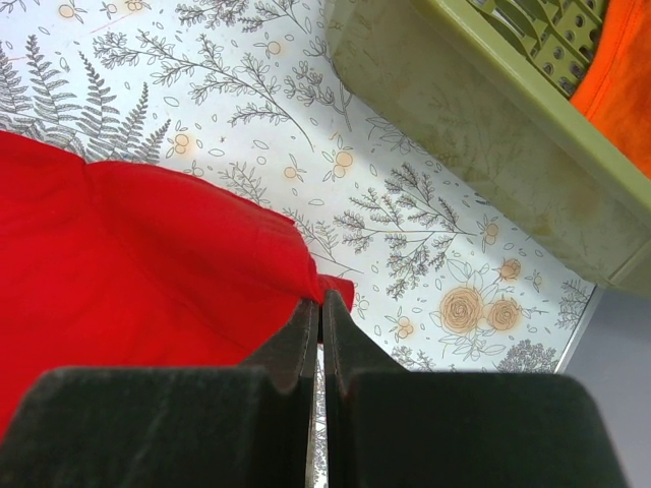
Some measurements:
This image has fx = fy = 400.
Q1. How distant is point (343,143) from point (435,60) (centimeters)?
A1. 13.2 cm

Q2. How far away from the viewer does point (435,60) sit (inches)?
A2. 6.9 in

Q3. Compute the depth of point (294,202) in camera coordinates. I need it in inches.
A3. 11.7 in

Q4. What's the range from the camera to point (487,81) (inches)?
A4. 6.5 in

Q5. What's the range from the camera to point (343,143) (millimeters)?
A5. 302 mm

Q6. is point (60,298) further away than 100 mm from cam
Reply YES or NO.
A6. YES

